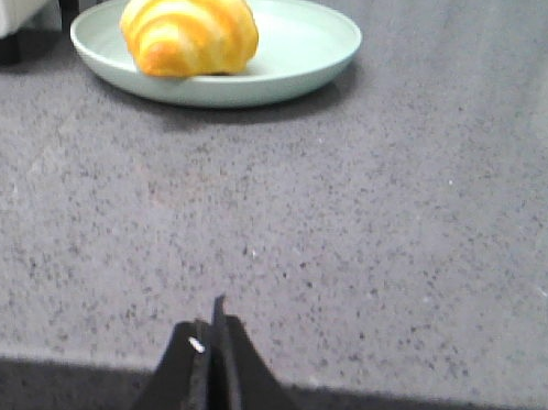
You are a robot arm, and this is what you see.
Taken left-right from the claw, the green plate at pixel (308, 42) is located 7.6 cm to the right.
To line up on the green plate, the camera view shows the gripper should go up.
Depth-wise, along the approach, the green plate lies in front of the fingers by 32.7 cm.
